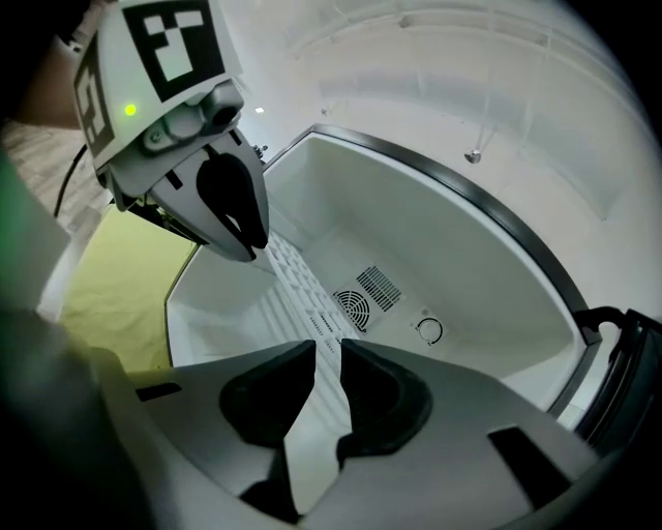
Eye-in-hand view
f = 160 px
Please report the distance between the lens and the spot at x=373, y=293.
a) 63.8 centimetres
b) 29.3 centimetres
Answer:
b) 29.3 centimetres
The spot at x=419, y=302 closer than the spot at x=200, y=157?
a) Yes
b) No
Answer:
b) No
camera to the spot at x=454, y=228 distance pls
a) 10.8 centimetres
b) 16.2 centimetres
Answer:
a) 10.8 centimetres
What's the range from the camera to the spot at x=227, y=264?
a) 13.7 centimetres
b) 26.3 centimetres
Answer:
b) 26.3 centimetres
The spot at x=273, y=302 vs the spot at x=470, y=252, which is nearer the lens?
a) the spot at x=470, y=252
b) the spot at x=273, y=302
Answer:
a) the spot at x=470, y=252
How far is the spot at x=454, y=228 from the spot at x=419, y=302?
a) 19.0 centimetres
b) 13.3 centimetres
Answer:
a) 19.0 centimetres
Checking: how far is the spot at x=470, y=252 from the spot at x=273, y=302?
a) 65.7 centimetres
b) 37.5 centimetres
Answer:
b) 37.5 centimetres
